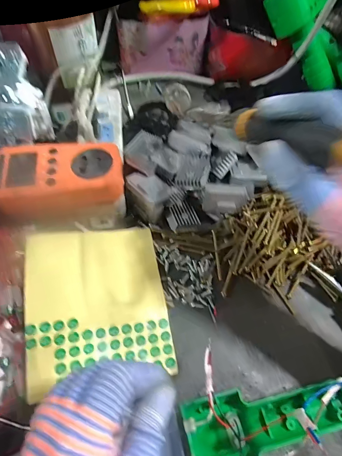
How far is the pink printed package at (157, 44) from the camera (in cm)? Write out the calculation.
Opposite edges: (119, 49), (204, 44)
True size ~ 12.6 cm
Size in pixels = sqrt((204 - 119)**2 + (49 - 44)**2) = 85 px
Focal length ~ 310 px
Depth = focal length * true size / size in pixels = 310 * 12.6 / 85 = 46.0 cm
